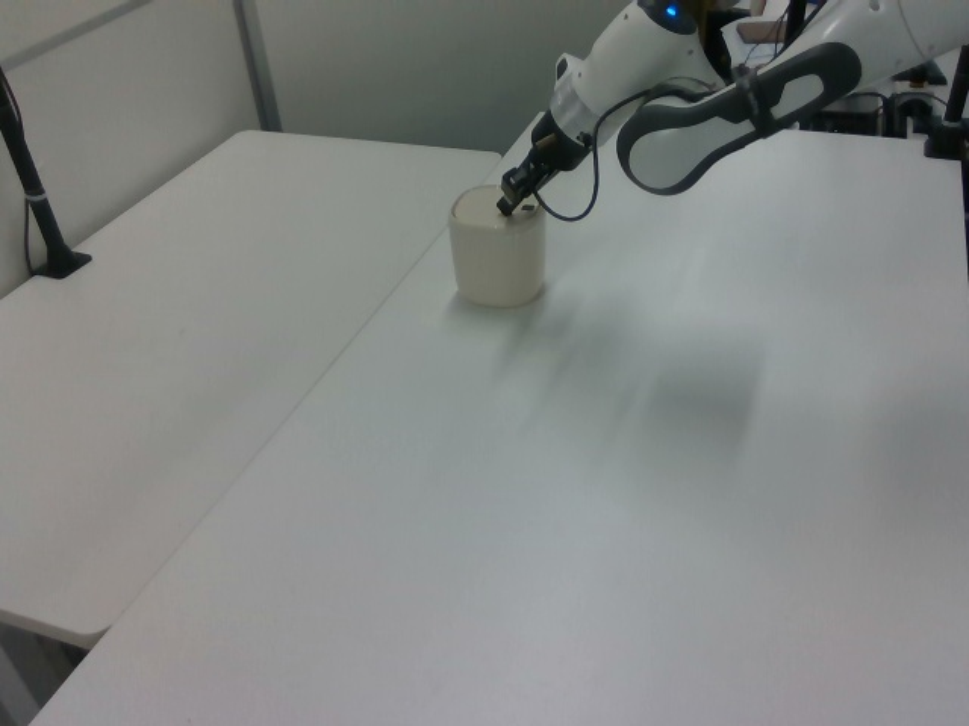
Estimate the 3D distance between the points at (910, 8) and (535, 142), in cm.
44.3
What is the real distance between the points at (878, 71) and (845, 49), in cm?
4.8
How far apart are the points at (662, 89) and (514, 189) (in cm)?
23.0
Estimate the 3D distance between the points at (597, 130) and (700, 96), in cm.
13.2
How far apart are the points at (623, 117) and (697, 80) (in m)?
0.096
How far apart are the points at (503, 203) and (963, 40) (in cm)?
57.4
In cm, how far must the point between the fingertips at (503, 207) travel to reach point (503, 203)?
2.2
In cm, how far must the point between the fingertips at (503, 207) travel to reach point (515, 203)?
3.1
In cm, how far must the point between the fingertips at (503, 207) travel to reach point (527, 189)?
6.9
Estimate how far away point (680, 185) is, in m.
1.001
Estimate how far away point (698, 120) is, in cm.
95.3
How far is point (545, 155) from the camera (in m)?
1.142
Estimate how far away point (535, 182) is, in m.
1.194
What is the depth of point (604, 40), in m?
1.030
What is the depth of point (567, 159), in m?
1.141
